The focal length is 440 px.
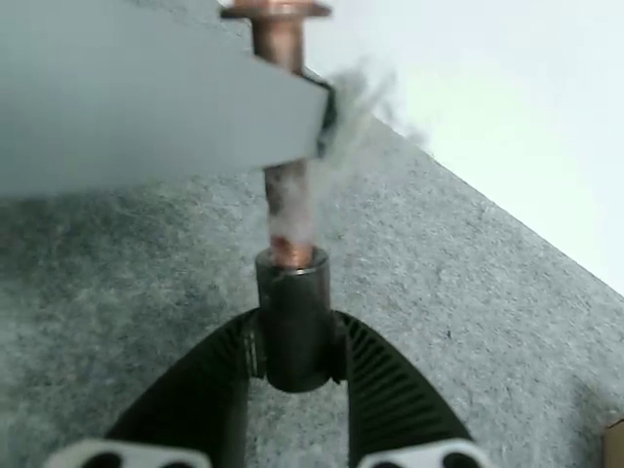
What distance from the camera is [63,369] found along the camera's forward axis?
17.9 cm

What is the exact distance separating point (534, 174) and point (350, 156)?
0.174 metres

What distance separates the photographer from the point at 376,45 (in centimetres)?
46.0

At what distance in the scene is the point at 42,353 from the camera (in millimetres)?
180

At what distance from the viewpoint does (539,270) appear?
0.383 metres

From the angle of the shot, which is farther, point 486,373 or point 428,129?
point 428,129

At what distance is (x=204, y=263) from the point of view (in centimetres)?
24.7

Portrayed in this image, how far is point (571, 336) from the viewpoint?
32.9 centimetres

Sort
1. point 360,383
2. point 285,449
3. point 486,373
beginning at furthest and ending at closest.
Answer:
1. point 486,373
2. point 285,449
3. point 360,383

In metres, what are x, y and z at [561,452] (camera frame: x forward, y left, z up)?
(0.241, -0.131, -0.120)

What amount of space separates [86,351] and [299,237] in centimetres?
13.1

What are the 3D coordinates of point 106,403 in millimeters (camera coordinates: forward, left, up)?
(176, 86, -67)

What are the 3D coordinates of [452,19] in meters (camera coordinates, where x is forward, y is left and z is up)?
(0.411, -0.121, 0.200)

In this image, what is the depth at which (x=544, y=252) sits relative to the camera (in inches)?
16.16

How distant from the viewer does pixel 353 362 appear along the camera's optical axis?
0.106 metres

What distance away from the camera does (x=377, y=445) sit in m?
0.079

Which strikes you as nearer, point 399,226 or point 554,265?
point 399,226

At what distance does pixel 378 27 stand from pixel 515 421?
38.2 cm

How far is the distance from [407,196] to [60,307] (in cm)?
28.3

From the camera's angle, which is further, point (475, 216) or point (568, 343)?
point (475, 216)

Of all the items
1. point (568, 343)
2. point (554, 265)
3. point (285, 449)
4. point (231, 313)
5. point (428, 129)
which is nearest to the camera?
point (285, 449)

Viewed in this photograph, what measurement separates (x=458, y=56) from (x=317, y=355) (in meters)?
0.384

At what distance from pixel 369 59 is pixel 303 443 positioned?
39.7 cm
